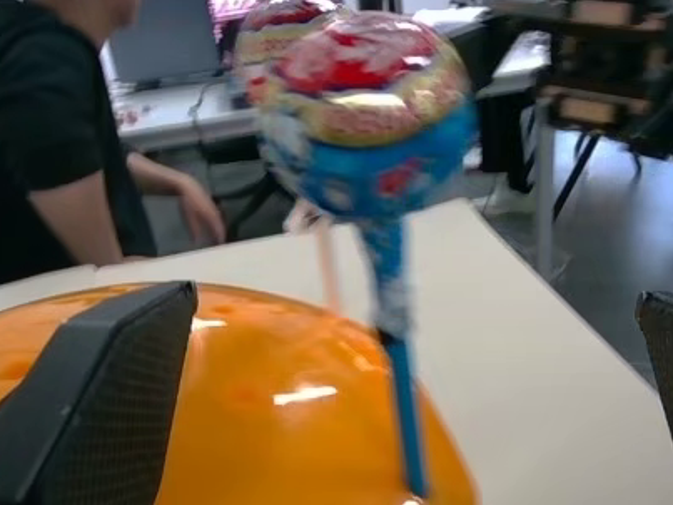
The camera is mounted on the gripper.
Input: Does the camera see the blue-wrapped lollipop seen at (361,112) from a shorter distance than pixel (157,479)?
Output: No.
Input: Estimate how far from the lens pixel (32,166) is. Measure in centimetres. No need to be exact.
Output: 91 centimetres.
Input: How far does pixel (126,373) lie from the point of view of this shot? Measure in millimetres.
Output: 75 millimetres.
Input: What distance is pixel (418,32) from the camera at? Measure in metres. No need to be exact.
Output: 0.14 metres.
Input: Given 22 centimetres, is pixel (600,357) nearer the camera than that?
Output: No.
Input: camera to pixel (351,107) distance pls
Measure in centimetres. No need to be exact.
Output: 13 centimetres.
